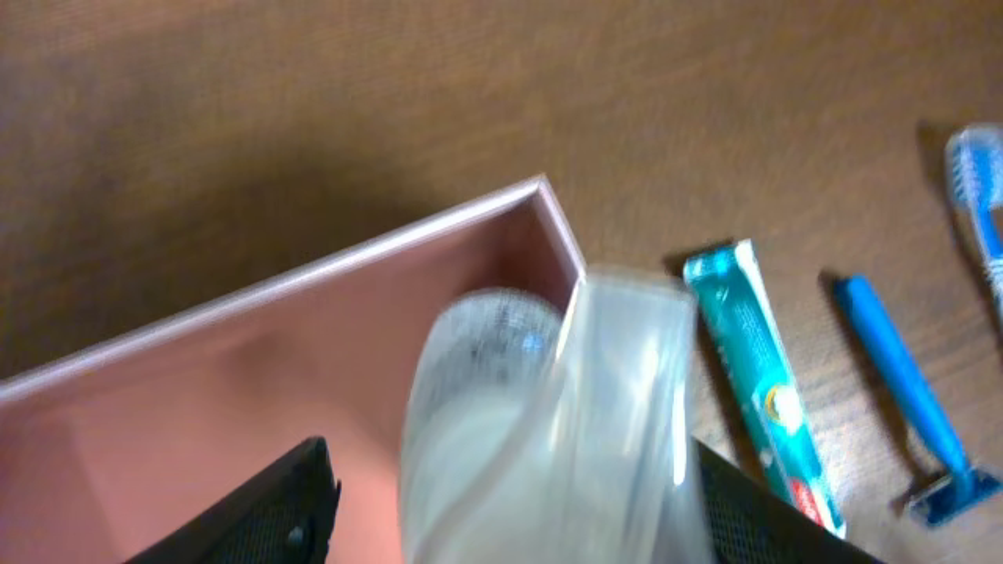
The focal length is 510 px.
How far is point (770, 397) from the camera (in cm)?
21.7
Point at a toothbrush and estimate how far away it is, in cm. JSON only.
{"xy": [974, 155], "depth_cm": 24.6}
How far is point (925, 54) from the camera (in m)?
0.255
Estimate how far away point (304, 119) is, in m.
0.223
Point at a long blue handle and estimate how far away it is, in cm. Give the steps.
Position in the image: (858, 300)
Endpoints: (846, 279), (961, 475)
Span in the image = √((961 − 846)² + (475 − 279)²) = 227 px
True span ≈ 9.6 cm
Distance = focal length × true span / span in the image = 510 × 9.6 / 227 = 21.6 cm
